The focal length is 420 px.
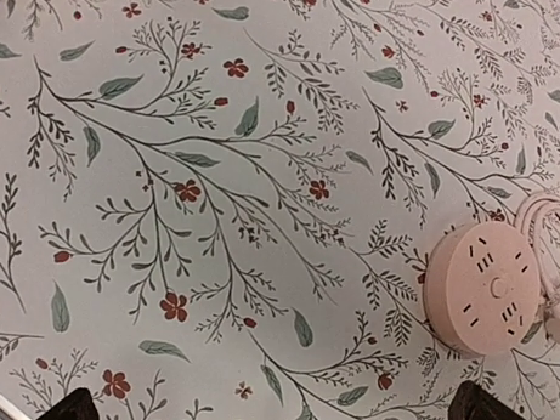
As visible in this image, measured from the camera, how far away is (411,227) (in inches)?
11.64

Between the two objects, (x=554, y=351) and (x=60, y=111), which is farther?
(x=554, y=351)

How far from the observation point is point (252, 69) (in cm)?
28.7

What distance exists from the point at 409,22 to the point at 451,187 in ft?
0.501

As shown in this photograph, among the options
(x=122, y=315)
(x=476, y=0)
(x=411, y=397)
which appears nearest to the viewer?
(x=122, y=315)

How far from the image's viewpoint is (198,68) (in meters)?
0.277

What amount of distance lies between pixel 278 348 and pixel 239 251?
0.222ft

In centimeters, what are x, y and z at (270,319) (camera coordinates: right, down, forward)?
(-0.6, 7.0, 25.9)

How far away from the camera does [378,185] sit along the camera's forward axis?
29.5cm

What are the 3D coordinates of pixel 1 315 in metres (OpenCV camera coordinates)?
(-0.176, 0.068, 0.216)

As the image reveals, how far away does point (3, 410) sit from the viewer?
0.206 metres

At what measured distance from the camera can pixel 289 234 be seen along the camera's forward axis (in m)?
0.272

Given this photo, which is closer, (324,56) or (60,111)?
(60,111)

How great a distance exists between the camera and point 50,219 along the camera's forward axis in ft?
0.772

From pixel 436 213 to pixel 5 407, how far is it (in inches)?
13.27

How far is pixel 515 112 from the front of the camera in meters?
0.348

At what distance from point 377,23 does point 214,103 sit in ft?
0.532

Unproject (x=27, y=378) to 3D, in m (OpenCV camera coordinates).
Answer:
(-0.159, 0.107, 0.214)

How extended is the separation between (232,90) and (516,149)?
26.1cm

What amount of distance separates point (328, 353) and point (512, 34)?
1.223 ft

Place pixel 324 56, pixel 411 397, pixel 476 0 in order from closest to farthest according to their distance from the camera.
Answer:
1. pixel 411 397
2. pixel 324 56
3. pixel 476 0

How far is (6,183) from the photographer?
9.08 inches
